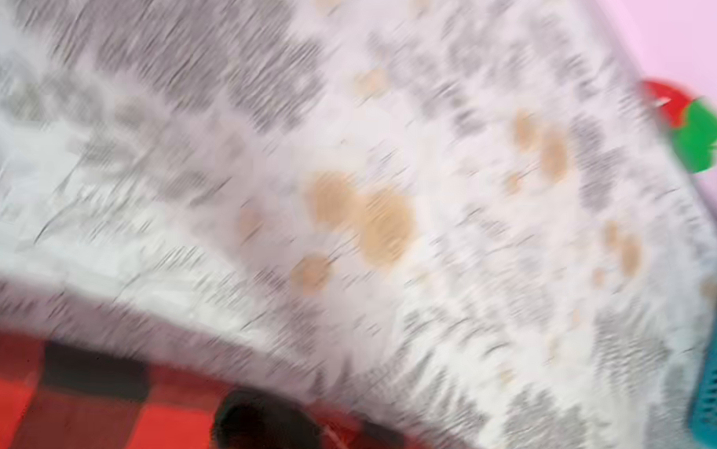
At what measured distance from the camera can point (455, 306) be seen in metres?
0.352

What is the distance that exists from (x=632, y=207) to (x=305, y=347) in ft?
1.151

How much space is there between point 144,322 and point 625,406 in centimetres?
44.8

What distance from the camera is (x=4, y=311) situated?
0.209 meters

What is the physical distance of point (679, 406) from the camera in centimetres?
55.7

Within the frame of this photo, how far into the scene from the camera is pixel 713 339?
58.3 centimetres

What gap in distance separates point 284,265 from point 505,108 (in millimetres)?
197

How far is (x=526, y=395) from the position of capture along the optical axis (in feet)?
1.317

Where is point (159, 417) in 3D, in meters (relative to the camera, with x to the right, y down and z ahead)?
(-0.084, 0.077, 0.225)

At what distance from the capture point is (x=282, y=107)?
0.273m

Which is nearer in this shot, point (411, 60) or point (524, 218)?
point (411, 60)

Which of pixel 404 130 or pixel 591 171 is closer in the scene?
pixel 404 130

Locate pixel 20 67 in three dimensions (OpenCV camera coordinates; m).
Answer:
(-0.131, -0.057, 0.209)

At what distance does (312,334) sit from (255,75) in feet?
0.428

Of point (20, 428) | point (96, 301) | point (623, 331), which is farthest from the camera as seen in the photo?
point (623, 331)

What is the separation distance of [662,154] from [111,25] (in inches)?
19.31

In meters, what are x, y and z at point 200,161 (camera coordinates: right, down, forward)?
(-0.074, -0.027, 0.251)

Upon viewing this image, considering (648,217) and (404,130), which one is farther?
(648,217)

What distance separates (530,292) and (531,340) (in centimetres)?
3.4

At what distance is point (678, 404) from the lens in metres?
0.557

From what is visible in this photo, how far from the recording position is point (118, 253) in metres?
0.232

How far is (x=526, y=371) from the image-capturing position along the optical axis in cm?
40.0

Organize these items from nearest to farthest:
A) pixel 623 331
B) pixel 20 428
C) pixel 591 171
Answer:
pixel 20 428 < pixel 591 171 < pixel 623 331
